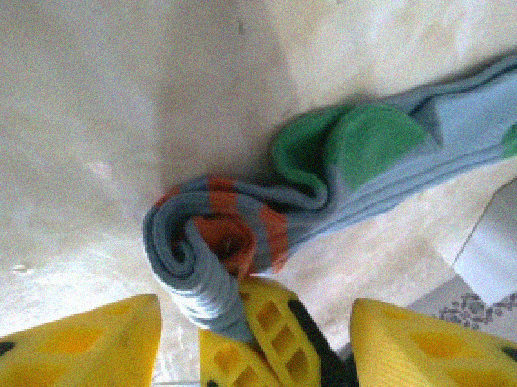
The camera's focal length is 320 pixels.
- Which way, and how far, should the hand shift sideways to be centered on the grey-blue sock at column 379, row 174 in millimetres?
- right: 57 mm
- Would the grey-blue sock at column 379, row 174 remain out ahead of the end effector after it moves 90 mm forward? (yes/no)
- no
